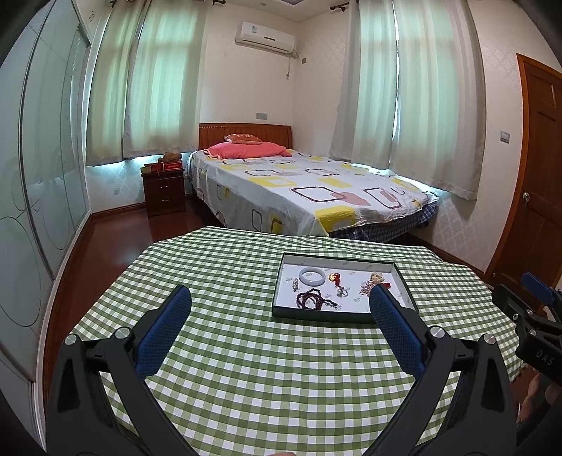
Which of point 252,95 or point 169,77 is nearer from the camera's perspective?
point 169,77

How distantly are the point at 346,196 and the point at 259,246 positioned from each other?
0.58 m

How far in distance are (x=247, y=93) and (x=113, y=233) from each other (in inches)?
92.00

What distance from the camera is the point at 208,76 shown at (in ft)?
6.83

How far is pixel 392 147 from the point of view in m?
1.81

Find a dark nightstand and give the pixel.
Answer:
[164,190]

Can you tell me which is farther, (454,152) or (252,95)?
(252,95)

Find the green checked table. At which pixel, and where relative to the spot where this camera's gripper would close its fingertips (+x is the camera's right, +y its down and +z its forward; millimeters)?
(246, 351), offset (-63, 191, 211)

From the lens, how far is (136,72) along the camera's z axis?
144.6 cm

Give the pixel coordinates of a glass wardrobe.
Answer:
[35,175]

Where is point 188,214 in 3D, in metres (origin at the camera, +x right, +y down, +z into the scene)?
(-0.980, -0.123, 2.140)

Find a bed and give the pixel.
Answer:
(302,189)

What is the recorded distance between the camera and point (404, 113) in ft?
5.06

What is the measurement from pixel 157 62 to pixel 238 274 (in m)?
2.53

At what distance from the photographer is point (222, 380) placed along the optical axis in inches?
10.94

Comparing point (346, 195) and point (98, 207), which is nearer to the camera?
point (346, 195)

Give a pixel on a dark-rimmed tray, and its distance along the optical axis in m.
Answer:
(309, 312), 0.407 m

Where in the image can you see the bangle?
(312, 275)

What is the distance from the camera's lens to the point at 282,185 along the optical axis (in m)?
1.13

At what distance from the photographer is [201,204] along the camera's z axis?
7.972 feet

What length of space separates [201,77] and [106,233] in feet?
6.48

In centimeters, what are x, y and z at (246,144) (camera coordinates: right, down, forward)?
(-39.2, -92.1, 229.6)

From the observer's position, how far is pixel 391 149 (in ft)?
6.00
